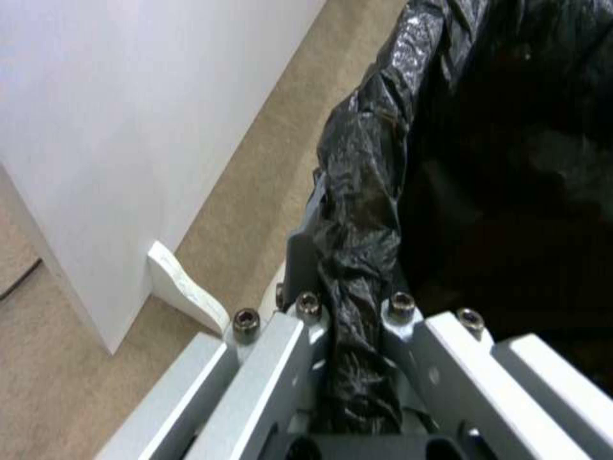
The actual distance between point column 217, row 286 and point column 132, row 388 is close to 18 centimeters.
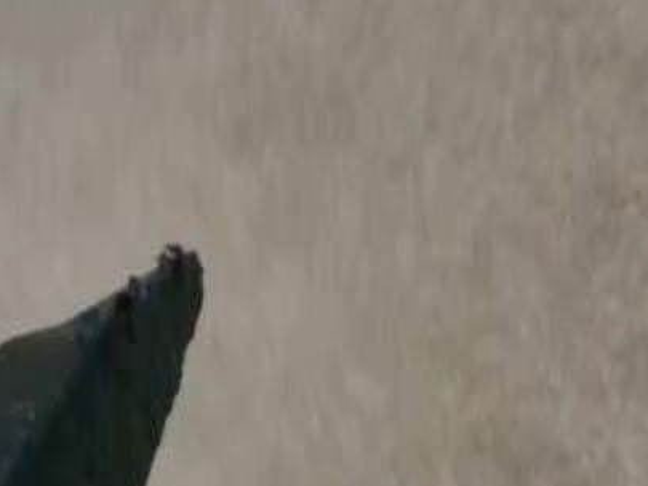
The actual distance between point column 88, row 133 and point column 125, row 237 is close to 5 centimeters.
